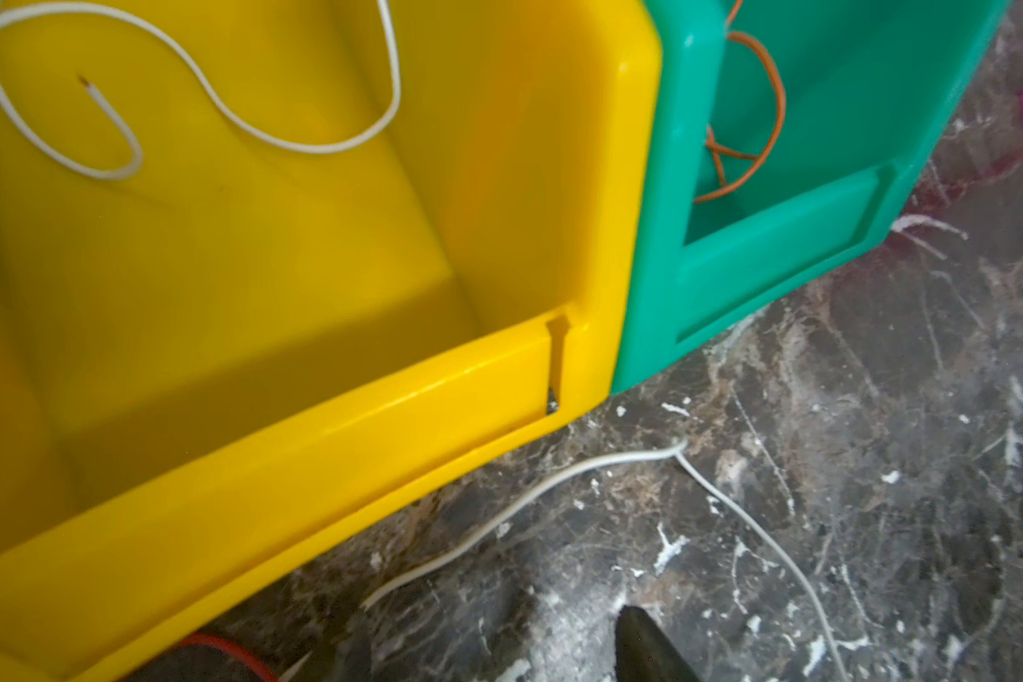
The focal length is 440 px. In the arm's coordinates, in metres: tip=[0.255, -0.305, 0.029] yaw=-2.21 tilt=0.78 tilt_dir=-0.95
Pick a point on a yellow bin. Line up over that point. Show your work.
Yellow bin: at (255, 337)
Where the gripper would land: (472, 613)
Offset right in the image ≈ -0.058 m
Offset up in the image ≈ 0.063 m
Image right, in the arm's axes = (cos(yaw), sin(yaw)) = (cos(-2.21), sin(-2.21)) = (-0.597, -0.803)
Image up, in the arm's axes = (-sin(yaw), cos(yaw)) = (0.803, -0.597)
Move = offset right × image right + offset up × image up = -0.058 × (-0.597, -0.803) + 0.063 × (0.803, -0.597) = (0.085, 0.009) m
Goal = tip + move = (0.255, -0.305) + (0.085, 0.009) = (0.340, -0.296) m
Distance to move = √(0.085² + 0.009²) = 0.085 m
Lined up already (within 0.02 m)? 0.085 ≥ 0.02, so no
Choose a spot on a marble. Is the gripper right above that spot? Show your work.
Marble: at (900, 412)
Where the gripper would land: (472, 613)
Offset right in the image ≈ 0.177 m
Offset up in the image ≈ 0.060 m
Image right, in the arm's axes = (cos(yaw), sin(yaw)) = (cos(-2.21), sin(-2.21)) = (-0.597, -0.803)
Image up, in the arm's axes = (-sin(yaw), cos(yaw)) = (0.803, -0.597)
Move = offset right × image right + offset up × image up = 0.177 × (-0.597, -0.803) + 0.060 × (0.803, -0.597) = (-0.057, -0.178) m
Goal = tip + move = (0.255, -0.305) + (-0.057, -0.178) = (0.198, -0.483) m
Distance to move = √((-0.057)² + (-0.178)²) = 0.187 m
Lined up (within 0.02 m)? 0.187 ≥ 0.02, so no
